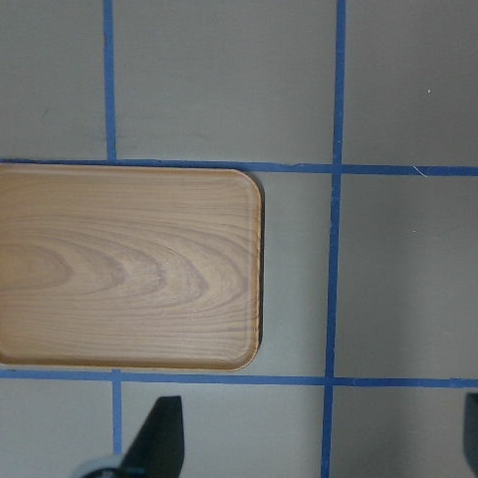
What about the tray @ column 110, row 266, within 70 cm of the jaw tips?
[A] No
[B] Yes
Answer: B
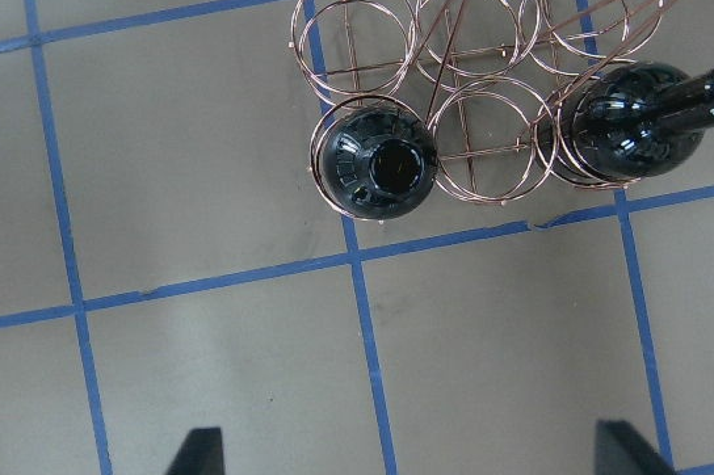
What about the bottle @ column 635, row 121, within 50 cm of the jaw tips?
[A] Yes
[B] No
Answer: A
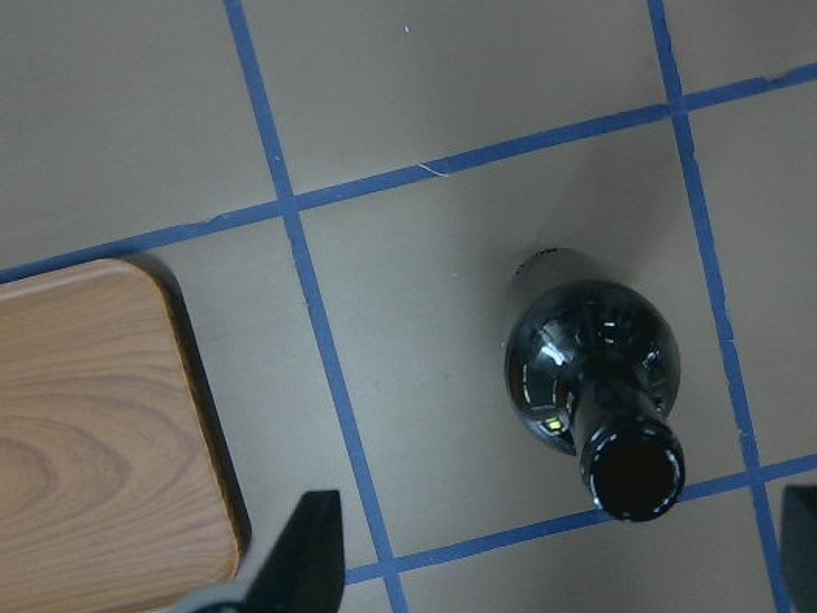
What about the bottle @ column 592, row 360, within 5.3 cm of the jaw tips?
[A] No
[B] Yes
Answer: A
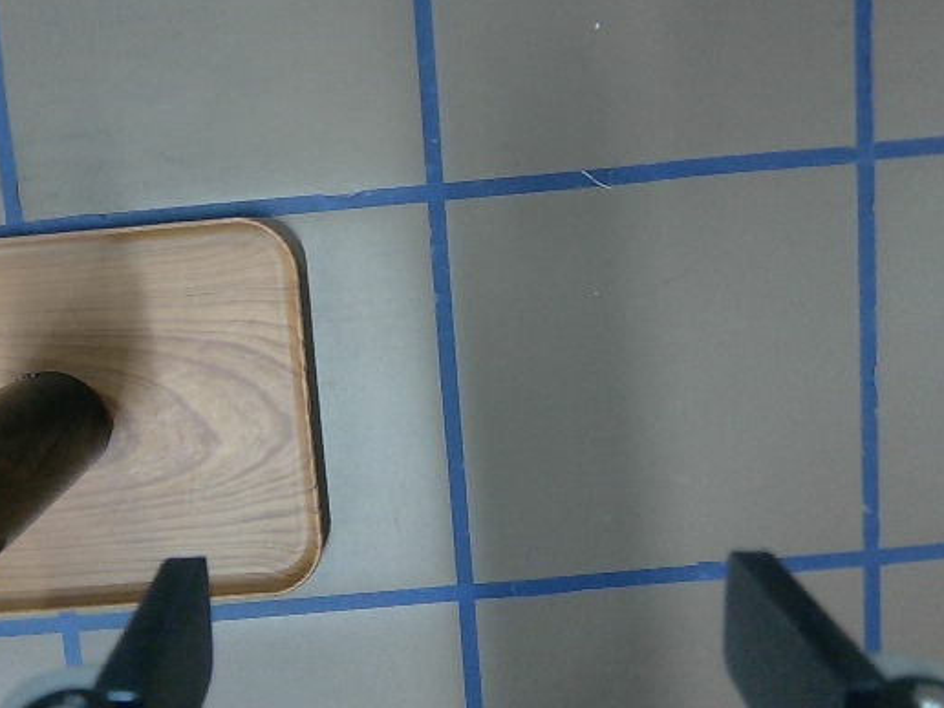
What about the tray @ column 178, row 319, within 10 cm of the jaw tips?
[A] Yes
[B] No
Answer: B
